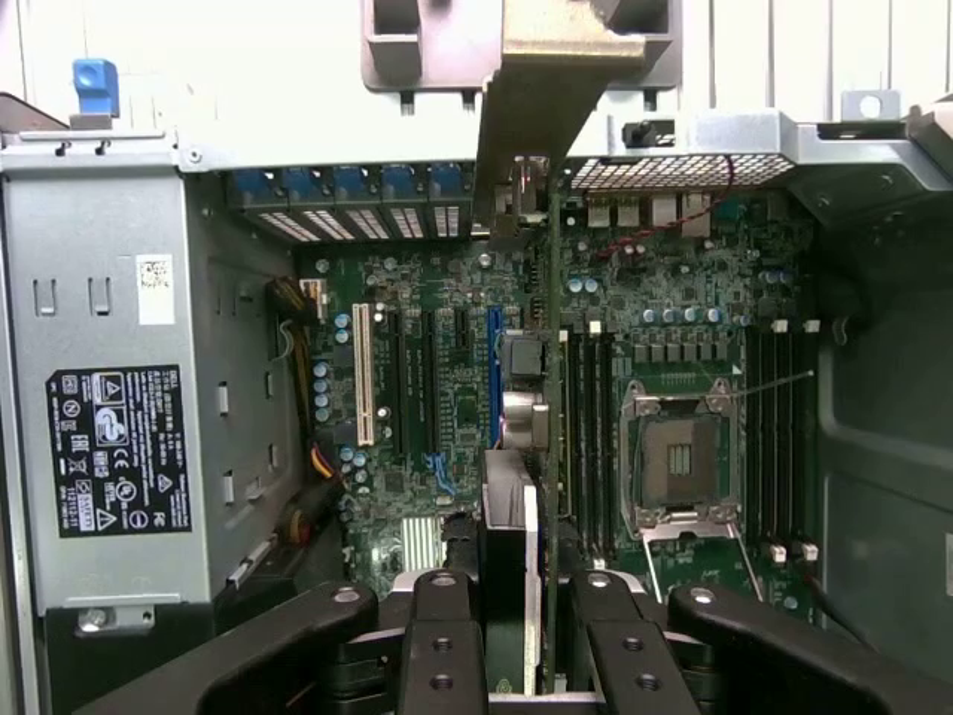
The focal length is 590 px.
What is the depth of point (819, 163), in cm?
23.4
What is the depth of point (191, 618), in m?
0.225
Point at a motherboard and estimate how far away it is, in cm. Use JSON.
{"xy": [432, 388], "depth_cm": 36.7}
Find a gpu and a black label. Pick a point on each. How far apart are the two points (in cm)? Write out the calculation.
Gpu: pixel (523, 550), depth ≈ 11.6 cm
Black label: pixel (119, 450), depth ≈ 22.0 cm
Offset in the image plane ≈ 14.4 cm
Depth offset = 22.0 − 11.6 = 10.4 cm
Distance = √(offset in the image plane² + depth offset²) = √(14.4² + 10.4²) = 17.8 cm
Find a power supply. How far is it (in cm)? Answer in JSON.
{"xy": [88, 255], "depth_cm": 21.6}
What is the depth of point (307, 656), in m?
0.091
